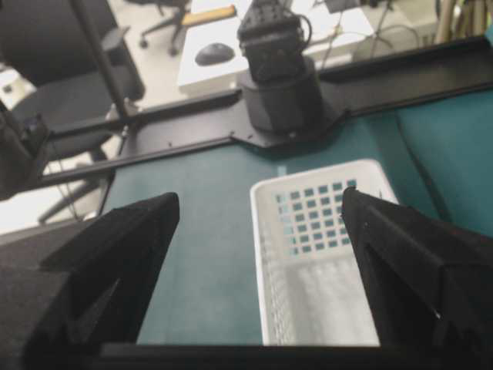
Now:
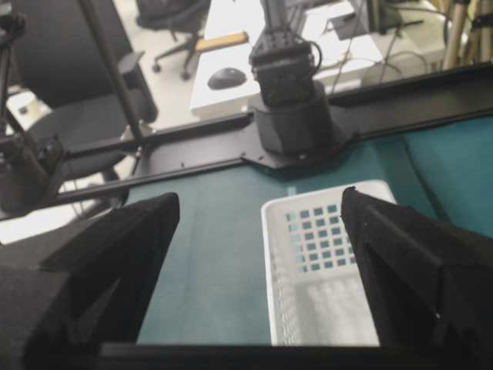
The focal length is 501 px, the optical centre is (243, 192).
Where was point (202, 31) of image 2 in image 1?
[189, 5]
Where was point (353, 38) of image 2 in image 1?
[343, 11]
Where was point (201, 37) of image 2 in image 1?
[188, 11]
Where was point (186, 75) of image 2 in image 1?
[173, 50]
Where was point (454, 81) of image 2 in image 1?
[447, 55]
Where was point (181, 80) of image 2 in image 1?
[169, 56]
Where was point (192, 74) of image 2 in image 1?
[180, 49]
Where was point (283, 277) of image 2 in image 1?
[273, 260]
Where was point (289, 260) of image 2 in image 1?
[279, 242]
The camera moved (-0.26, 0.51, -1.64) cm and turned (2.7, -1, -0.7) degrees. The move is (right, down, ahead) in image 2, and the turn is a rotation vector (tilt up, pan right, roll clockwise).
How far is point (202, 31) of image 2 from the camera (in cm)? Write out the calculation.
Match in image 1: (189, 5)
Lens distortion: small
Corrected for the turn = (189, 5) rotated by (-2.7, 1, 0.7) degrees = (201, 31)
Parallax in x = 201 - 202 = -1 px, too small to triangulate
Estimated depth ≈ 319.1 cm
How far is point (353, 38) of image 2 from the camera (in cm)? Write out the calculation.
Match in image 1: (343, 11)
Lens distortion: small
Corrected for the turn = (343, 11) rotated by (-2.7, 1, 0.7) degrees = (353, 38)
Parallax in x = 353 - 353 = 0 px, too small to triangulate
Estimated depth ≈ 124.4 cm
